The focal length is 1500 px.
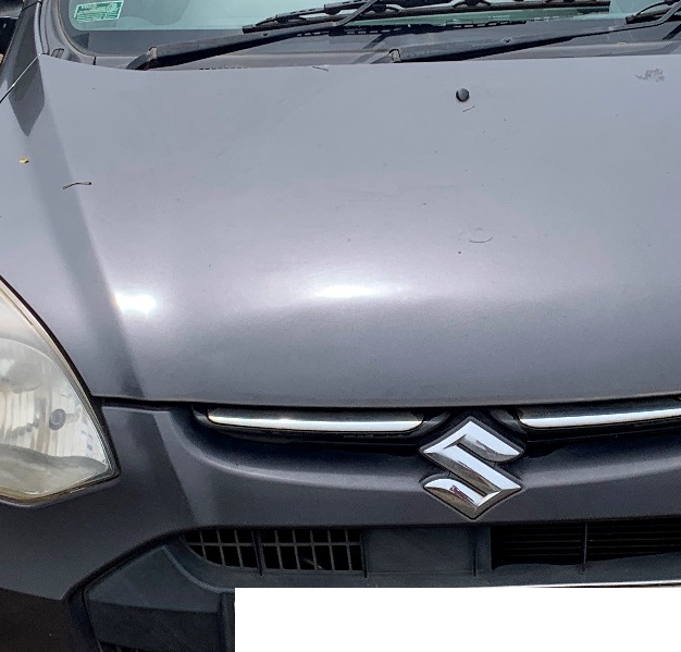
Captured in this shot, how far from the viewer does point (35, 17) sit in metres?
2.78

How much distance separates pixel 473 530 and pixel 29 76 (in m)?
1.24

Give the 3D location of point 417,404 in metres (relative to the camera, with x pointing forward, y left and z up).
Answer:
(1.79, -0.09, -0.09)

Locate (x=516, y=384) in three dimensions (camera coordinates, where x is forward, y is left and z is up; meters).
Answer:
(1.78, -0.21, -0.07)

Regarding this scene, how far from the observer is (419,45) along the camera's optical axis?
98.8 inches

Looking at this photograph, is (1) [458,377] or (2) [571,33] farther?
(2) [571,33]

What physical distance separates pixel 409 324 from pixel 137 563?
43cm

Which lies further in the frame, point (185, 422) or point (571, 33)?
point (571, 33)

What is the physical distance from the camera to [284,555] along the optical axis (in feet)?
6.00

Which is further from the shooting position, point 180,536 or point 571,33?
point 571,33

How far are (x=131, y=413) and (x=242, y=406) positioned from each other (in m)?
0.14

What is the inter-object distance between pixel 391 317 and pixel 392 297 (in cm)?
4

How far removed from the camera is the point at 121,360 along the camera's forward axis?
1.88 metres

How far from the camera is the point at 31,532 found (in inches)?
73.9

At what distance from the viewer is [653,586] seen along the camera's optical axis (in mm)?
1767

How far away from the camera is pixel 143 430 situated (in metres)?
1.84

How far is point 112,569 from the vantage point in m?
1.85

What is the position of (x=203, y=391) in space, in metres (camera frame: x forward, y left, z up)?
(1.83, 0.16, -0.08)

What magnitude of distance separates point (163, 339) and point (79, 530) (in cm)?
25

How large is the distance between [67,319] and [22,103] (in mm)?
673

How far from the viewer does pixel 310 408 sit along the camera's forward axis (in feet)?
5.93
